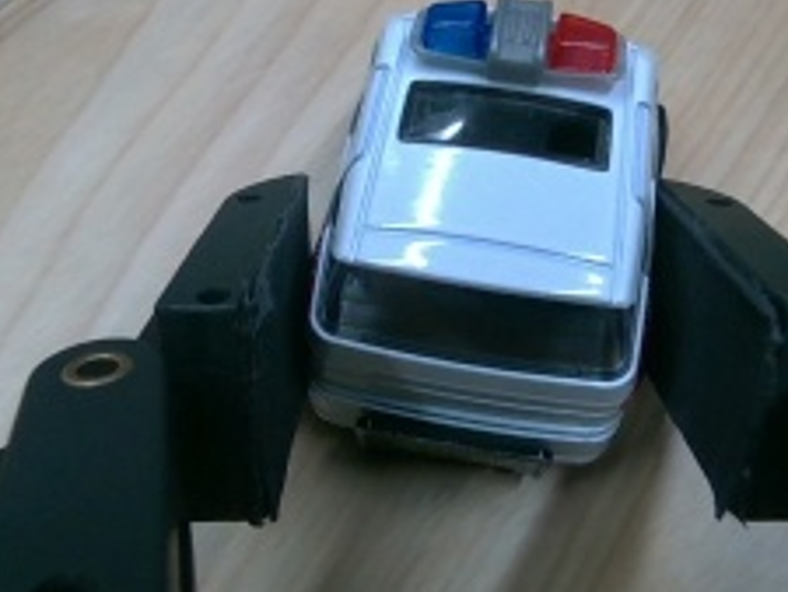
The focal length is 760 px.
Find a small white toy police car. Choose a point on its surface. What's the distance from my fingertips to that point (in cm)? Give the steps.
Where the fingertips would meet: at (500, 312), depth ≈ 11.2 cm
Small white toy police car: at (478, 288), depth ≈ 8.2 cm
Ahead = object depth − fingertip depth = 8.2 − 11.2 = -3.0 cm
Right of the fingertips ≈ -0.5 cm
Down from the fingertips ≈ -0.4 cm
Total distance = √(ahead² + right² + down²) = √((-3.0)² + (-0.5)² + (-0.4)²) = 3.1 cm
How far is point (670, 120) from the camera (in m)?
0.129
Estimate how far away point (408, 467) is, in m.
0.101
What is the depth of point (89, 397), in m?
0.065
